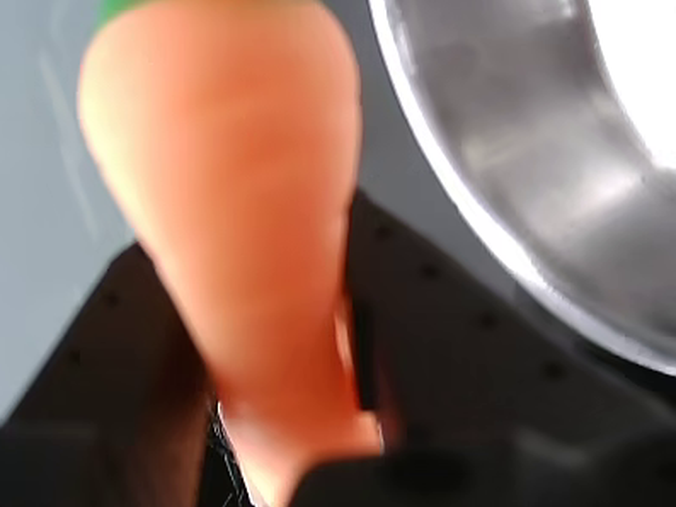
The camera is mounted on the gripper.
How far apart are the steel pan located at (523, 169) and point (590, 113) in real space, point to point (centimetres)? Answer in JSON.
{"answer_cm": 4}
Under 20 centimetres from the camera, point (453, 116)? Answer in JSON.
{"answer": false}
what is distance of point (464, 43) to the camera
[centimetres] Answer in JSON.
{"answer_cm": 27}
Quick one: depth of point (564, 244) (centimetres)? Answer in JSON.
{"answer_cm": 26}
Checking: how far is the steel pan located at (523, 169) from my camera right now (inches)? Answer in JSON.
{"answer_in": 11}
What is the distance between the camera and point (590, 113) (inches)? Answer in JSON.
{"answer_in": 11}
